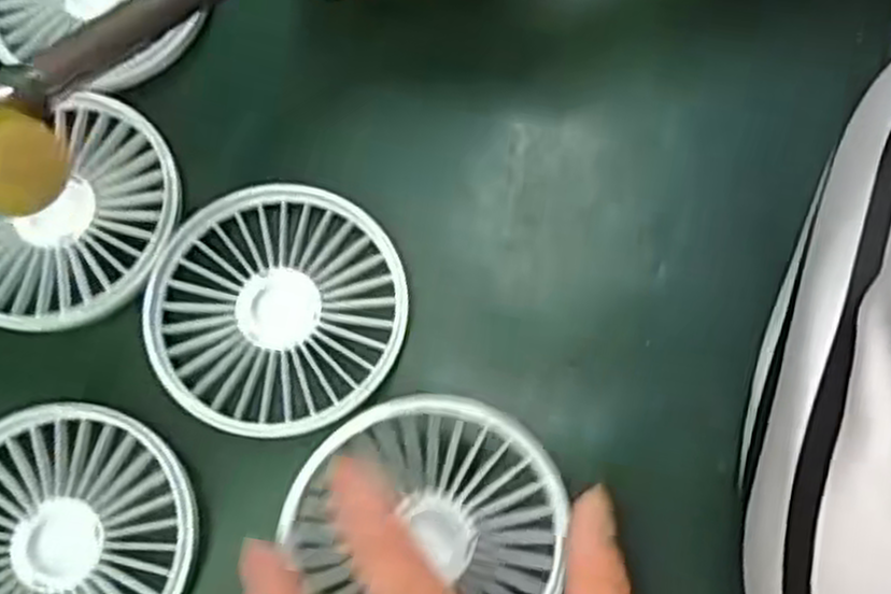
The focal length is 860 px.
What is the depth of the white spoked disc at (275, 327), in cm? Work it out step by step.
Edge pixels: (142, 311), (409, 311)
Real size: about 9.6 cm
Apparent size = 409 - 142 = 267 px
Depth = focal length * real size / apparent size = 860 * 9.6 / 267 = 30.9 cm
